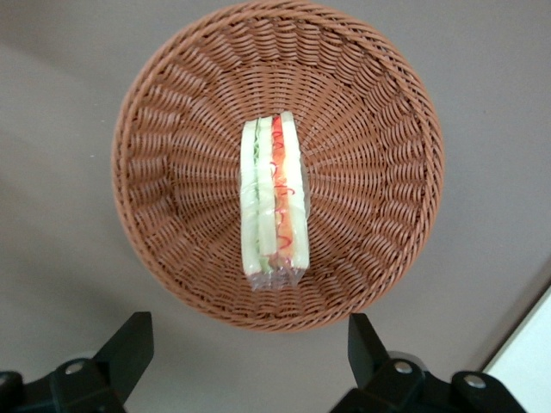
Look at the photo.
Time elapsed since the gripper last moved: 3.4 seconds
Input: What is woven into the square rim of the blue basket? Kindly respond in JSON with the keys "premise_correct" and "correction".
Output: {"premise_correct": false, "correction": "The basket is round and reddish-brown, rather than square and blue."}
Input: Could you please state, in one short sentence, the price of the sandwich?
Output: The price of the sandwich cannot be determined from this photo.
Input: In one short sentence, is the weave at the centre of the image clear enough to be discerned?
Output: Yes, the individual strands of the weave are discernible.
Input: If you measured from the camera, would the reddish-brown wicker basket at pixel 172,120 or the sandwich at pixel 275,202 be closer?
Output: the sandwich
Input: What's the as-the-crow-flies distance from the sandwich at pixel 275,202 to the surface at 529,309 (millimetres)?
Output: 326mm
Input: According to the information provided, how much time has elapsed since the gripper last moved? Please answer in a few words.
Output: 3.4 seconds
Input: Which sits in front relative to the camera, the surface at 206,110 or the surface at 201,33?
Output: the surface at 201,33
